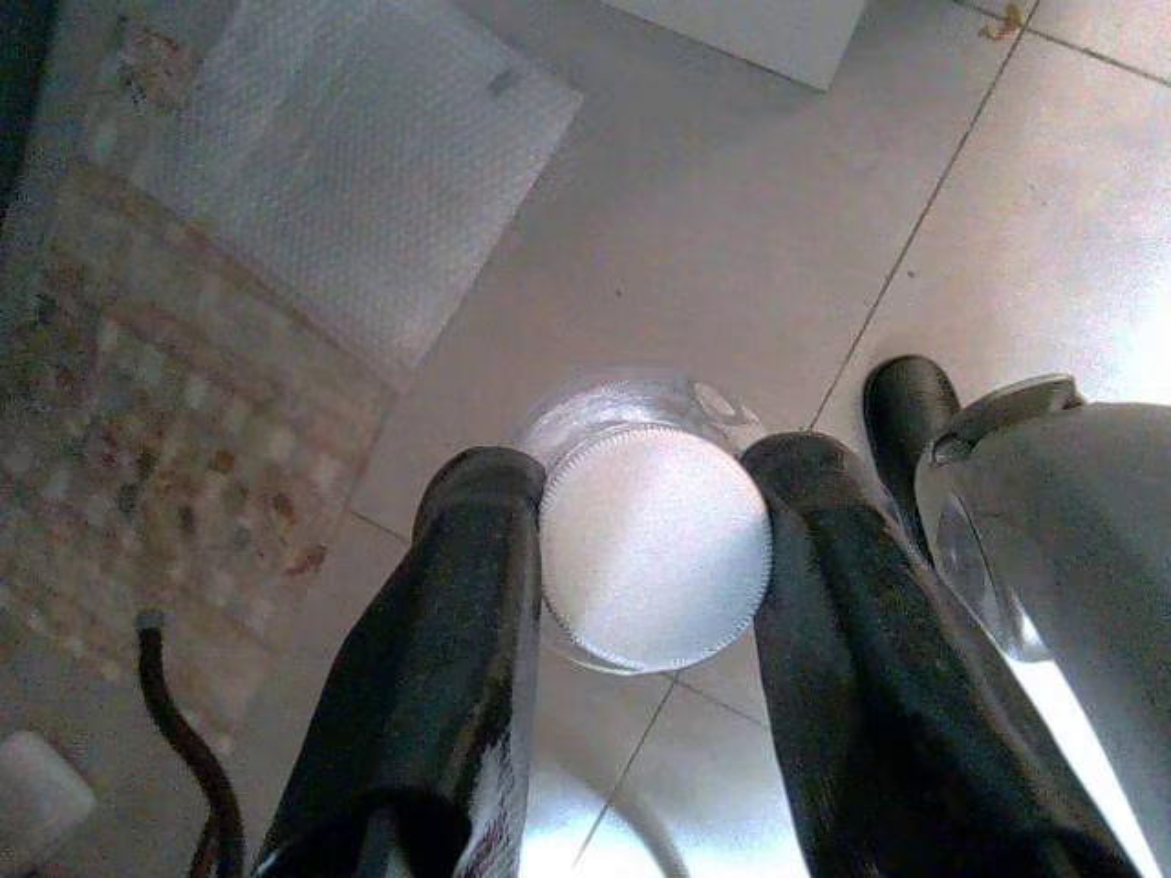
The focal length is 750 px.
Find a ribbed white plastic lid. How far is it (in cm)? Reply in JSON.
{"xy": [655, 535], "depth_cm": 8.6}
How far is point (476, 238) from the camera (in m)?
0.629
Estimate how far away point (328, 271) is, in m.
0.665
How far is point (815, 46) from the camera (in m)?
0.489
